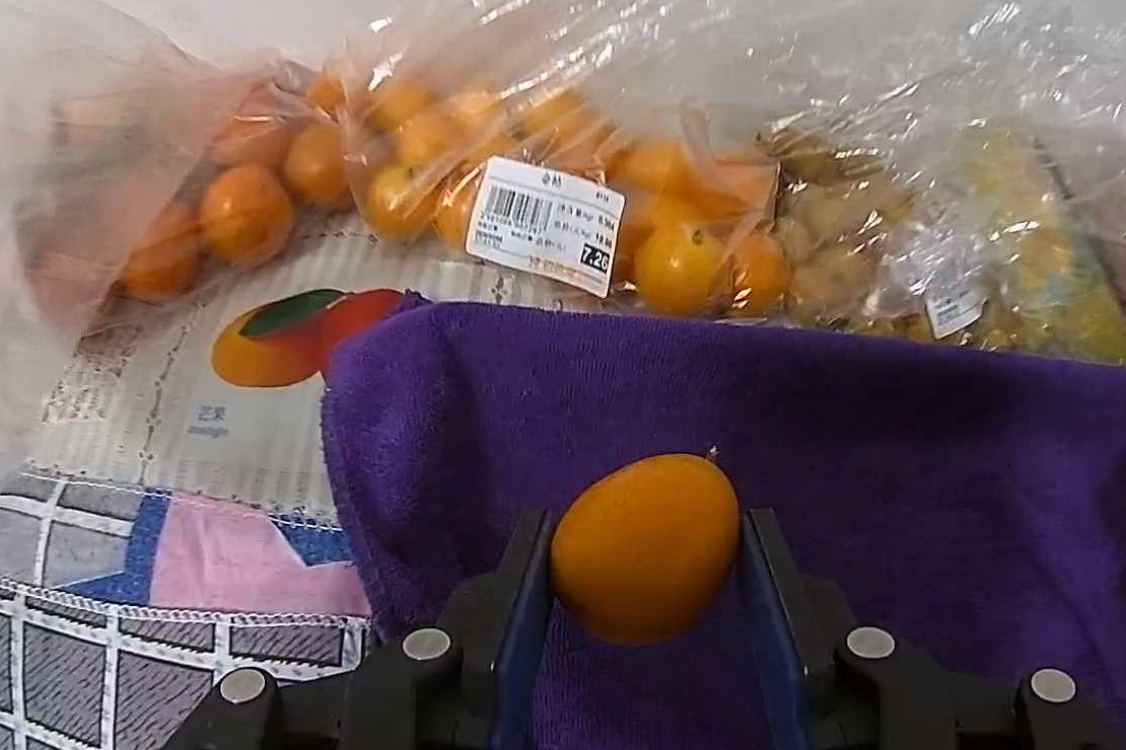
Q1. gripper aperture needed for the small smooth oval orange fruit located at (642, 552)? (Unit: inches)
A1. 1.4

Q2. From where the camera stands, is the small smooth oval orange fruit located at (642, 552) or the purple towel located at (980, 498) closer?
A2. small smooth oval orange fruit

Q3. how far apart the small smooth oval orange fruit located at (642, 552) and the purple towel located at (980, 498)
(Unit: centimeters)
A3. 15.7

